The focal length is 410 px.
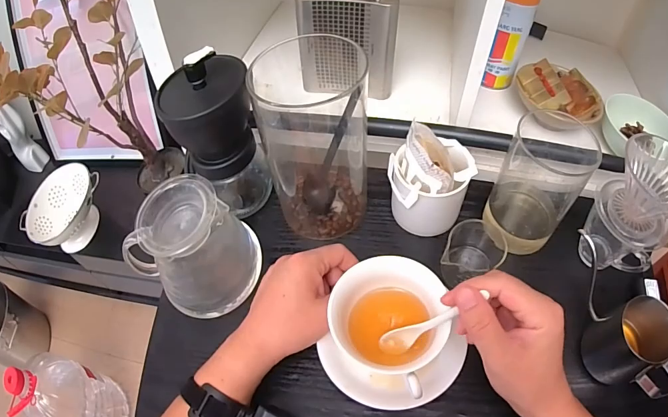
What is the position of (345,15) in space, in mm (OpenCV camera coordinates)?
(1, -230, 455)

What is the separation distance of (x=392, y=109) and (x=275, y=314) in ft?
1.052

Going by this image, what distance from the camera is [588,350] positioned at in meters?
0.345

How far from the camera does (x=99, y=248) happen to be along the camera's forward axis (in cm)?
96.2

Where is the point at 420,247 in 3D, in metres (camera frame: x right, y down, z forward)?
(0.098, 0.044, 0.459)

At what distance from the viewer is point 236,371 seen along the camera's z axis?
1.058 feet

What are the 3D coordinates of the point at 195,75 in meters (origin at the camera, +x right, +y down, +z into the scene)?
(-0.132, -0.122, 0.348)

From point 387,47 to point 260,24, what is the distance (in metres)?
0.315

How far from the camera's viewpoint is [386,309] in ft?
1.144

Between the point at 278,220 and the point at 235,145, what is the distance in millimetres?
110

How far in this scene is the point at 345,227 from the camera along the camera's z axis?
45.6cm

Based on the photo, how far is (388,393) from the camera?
341mm

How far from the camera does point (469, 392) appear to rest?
353 millimetres

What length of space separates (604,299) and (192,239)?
1.431ft

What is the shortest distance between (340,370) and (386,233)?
0.551 feet

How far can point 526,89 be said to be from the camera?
0.493m

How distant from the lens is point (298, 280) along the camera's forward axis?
359 mm
